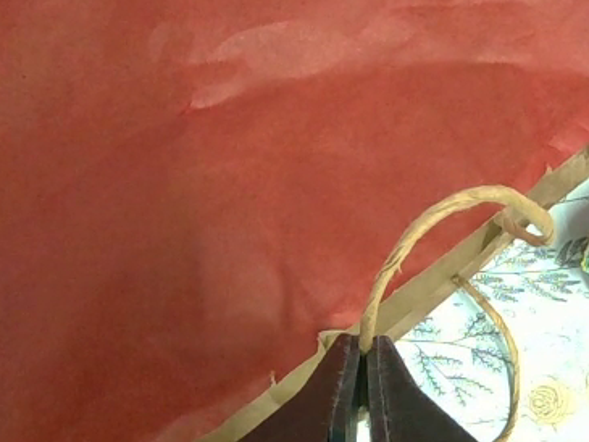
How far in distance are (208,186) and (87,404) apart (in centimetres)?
6.7

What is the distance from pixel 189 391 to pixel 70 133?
83 millimetres

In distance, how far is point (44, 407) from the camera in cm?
16.7

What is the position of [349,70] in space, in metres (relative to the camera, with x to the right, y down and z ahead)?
(0.018, -0.047, 0.198)

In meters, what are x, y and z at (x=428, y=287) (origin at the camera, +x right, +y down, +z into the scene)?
(0.069, 0.035, 0.318)

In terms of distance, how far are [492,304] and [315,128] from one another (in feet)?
0.596

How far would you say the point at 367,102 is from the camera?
195mm

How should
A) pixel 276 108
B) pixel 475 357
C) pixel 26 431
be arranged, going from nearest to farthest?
pixel 26 431
pixel 276 108
pixel 475 357

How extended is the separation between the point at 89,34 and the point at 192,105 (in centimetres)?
3.9

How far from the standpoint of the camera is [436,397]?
314mm

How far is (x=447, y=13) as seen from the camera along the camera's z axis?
203mm

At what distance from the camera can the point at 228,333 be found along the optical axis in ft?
0.567

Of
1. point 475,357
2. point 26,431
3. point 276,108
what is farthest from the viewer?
point 475,357

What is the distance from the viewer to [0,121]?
19.4 cm

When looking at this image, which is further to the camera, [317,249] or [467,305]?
[467,305]

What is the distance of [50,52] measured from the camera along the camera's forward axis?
20.1 cm

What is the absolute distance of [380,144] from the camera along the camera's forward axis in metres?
0.191

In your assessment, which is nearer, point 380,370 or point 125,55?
point 380,370

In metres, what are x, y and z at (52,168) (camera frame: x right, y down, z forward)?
(-0.068, -0.014, 0.189)

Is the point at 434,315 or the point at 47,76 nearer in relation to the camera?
the point at 47,76

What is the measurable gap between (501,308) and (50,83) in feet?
0.784

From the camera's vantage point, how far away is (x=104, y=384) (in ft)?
0.554

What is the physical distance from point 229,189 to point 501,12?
0.347 ft
